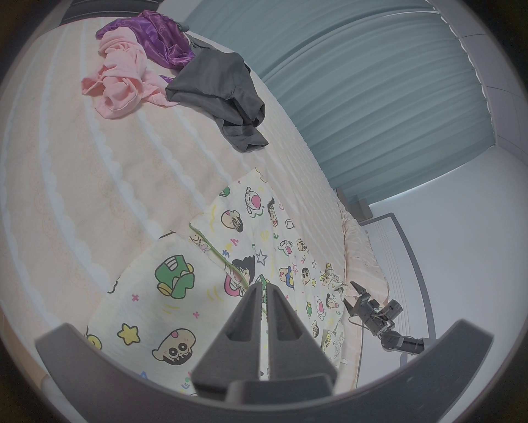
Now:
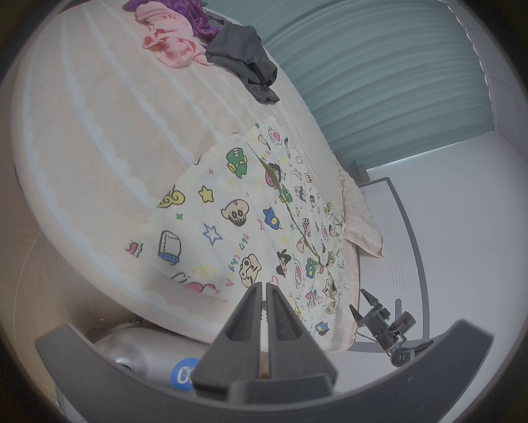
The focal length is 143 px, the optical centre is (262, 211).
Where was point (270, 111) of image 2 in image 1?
[254, 159]
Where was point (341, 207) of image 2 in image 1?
[343, 258]
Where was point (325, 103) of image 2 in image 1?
[325, 138]
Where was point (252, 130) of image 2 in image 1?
[213, 206]
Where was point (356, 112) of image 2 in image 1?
[356, 146]
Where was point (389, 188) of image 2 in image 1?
[394, 224]
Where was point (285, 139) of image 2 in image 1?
[270, 201]
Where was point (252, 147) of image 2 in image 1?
[208, 237]
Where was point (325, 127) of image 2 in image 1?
[324, 163]
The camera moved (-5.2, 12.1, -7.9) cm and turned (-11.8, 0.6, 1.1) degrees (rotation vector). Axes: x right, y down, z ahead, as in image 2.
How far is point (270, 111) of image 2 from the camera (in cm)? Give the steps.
Match in image 1: (254, 159)
Lens distortion: too large to triangulate
Estimated depth ≈ 39.2 cm
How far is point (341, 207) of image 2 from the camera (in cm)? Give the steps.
Match in image 1: (343, 258)
Lens distortion: too large to triangulate
Estimated depth ≈ 80.7 cm
